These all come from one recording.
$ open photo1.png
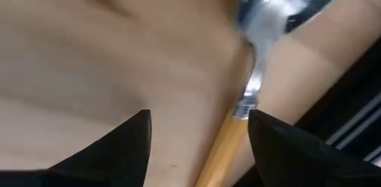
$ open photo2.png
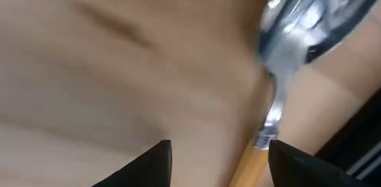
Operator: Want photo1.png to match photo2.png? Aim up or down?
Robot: up
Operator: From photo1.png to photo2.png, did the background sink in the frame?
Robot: yes
